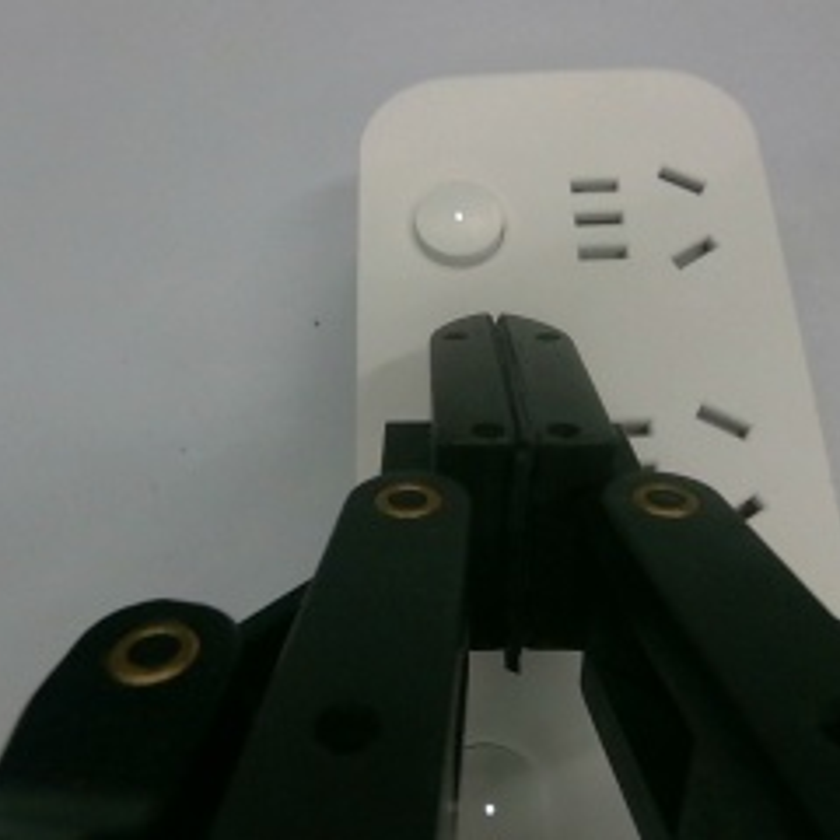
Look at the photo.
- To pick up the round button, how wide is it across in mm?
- 14 mm
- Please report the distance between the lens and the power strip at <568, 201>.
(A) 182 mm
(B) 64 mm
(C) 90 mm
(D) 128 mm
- D
